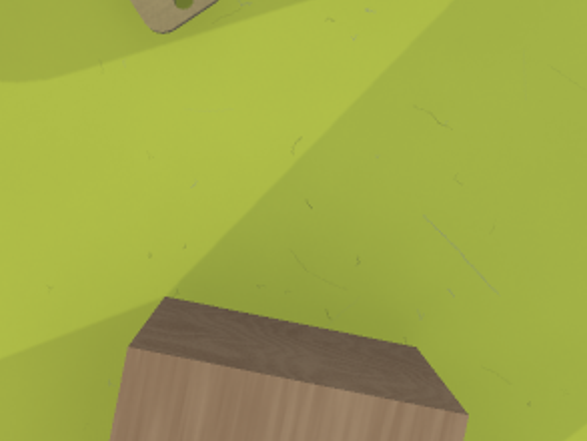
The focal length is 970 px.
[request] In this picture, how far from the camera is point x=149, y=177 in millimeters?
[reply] Around 198 mm.
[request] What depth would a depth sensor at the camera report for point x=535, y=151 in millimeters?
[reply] That's 200 mm.
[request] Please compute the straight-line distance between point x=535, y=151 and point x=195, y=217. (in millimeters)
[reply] Roughly 71 mm in a straight line.
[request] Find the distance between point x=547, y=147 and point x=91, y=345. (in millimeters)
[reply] ~102 mm
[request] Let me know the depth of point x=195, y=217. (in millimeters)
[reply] Estimated at 199 mm.
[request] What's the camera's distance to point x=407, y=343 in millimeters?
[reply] Roughly 202 mm.
